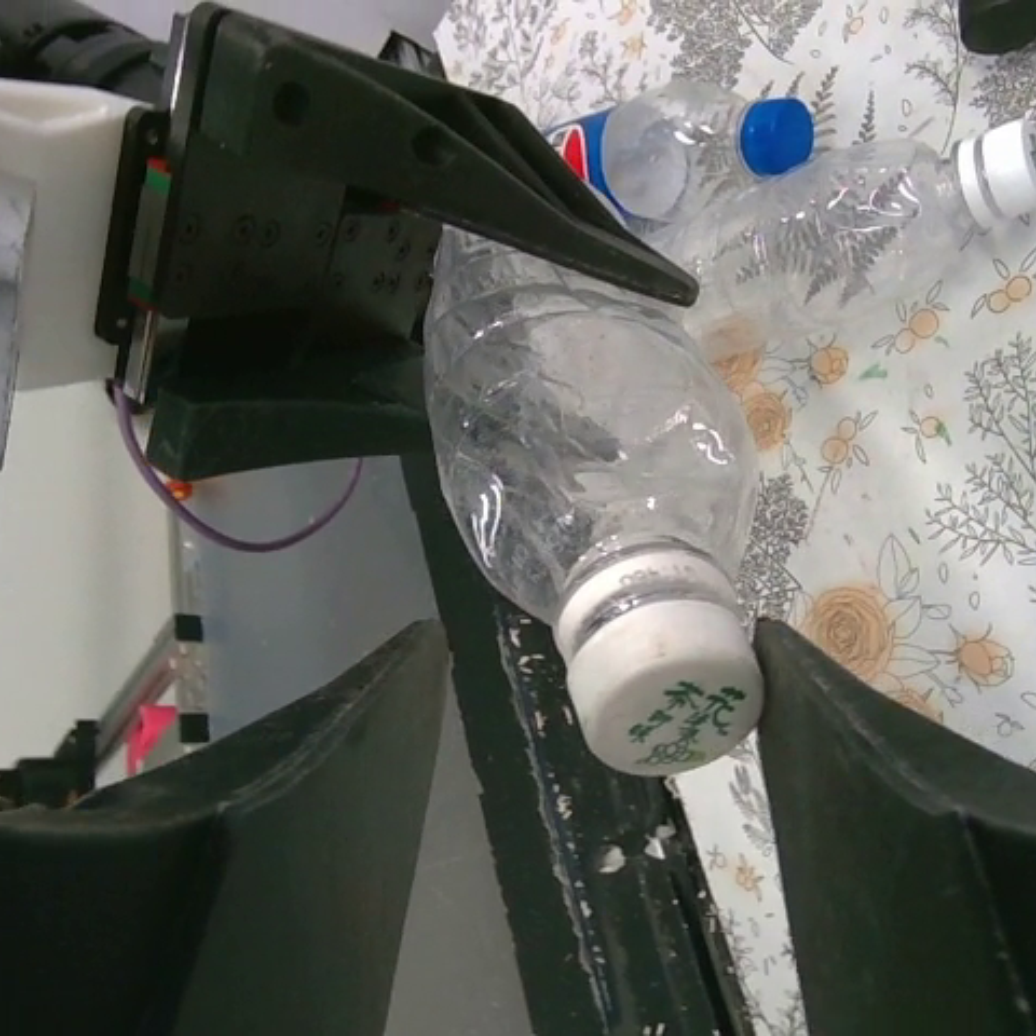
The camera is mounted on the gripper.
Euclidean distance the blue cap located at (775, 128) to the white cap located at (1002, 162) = 0.108 m
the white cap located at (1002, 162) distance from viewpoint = 0.275 m
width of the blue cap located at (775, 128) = 0.032 m
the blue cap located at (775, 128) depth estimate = 0.352 m
